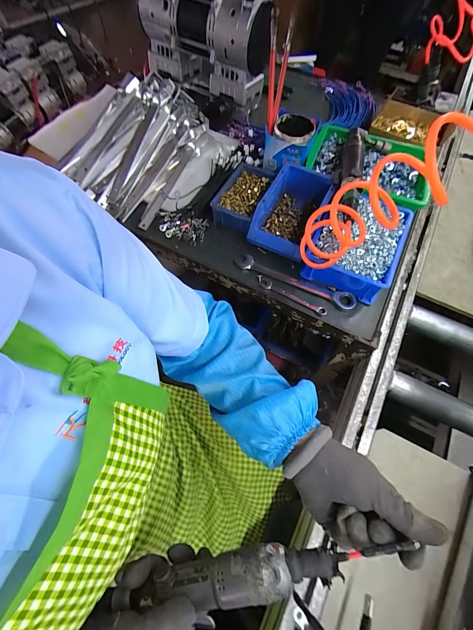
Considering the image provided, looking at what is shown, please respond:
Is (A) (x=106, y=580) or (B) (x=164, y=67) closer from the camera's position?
(A) (x=106, y=580)

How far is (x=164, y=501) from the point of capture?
41.2 centimetres

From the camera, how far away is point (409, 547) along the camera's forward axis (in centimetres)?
24.9

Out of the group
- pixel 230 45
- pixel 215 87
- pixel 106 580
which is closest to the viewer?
pixel 106 580

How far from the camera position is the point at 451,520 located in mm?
393

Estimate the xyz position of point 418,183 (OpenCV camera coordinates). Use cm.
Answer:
(37.5, -27.2, 59.8)

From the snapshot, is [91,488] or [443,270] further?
[443,270]

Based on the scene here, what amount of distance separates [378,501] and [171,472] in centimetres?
29.1

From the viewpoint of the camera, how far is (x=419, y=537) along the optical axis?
0.816 ft

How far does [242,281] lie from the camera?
21.12 inches

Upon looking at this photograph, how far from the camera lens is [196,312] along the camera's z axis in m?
0.332

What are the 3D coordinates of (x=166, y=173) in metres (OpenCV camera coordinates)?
(-0.163, -0.330, 0.674)

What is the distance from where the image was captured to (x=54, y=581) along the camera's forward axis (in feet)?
0.644

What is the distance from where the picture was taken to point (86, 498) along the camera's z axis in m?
0.199

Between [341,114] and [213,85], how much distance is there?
336 mm

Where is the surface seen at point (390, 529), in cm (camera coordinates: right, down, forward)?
(13.9, 19.4, 26.3)

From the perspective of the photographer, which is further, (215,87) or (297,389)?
(215,87)

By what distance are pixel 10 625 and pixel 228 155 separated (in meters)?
0.761

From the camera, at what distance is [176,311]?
1.000 feet

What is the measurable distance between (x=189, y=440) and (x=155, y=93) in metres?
0.746

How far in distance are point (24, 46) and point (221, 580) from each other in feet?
6.922

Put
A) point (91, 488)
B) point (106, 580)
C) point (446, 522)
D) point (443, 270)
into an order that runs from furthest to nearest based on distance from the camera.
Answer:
point (443, 270)
point (446, 522)
point (106, 580)
point (91, 488)

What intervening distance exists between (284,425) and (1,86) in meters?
1.756
